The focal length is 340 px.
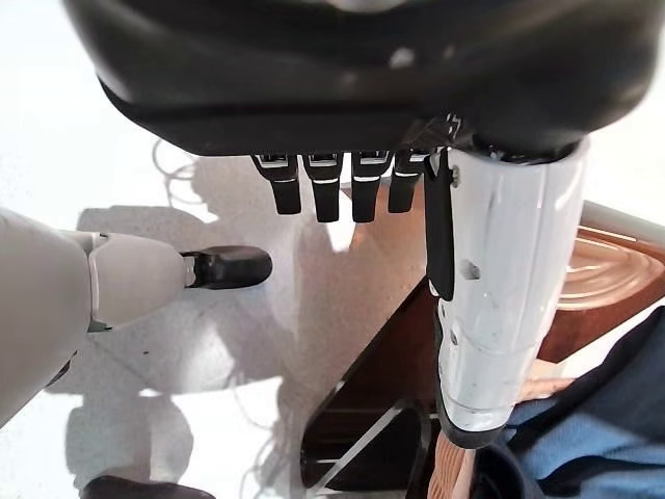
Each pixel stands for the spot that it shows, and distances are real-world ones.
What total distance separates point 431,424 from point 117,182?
18.74 inches

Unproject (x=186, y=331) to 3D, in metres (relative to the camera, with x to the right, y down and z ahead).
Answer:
(-0.216, 0.121, 0.470)

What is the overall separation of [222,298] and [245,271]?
58 mm

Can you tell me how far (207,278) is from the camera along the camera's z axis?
439mm

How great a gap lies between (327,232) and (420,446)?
345 mm

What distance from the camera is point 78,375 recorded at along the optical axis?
1.423 feet

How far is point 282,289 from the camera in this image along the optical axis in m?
0.510

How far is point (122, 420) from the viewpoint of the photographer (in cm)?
44.4

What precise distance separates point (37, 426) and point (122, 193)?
31.2 cm

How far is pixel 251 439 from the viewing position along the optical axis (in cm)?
49.0

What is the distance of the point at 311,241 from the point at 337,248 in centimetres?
4.4

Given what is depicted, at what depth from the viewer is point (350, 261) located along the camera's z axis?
0.543 m

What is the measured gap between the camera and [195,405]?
0.470 metres

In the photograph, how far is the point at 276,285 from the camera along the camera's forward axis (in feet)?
1.668

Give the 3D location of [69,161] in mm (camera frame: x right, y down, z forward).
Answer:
(-358, -110, 442)

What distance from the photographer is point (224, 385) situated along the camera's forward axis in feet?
1.581

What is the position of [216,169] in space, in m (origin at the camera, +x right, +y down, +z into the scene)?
(-0.182, -0.109, 0.490)
